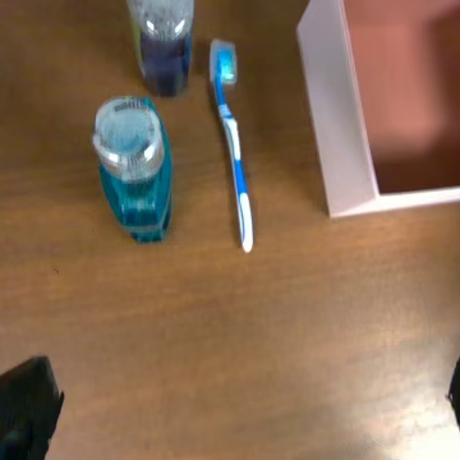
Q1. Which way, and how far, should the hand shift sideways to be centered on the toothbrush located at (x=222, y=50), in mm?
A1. left by 33

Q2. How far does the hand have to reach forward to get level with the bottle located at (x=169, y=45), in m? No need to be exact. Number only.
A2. 0.24

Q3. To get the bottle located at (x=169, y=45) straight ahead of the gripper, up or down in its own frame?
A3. up

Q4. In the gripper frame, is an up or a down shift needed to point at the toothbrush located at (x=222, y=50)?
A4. up

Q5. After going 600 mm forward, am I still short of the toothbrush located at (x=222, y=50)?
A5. nope

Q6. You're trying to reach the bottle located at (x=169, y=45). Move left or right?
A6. left

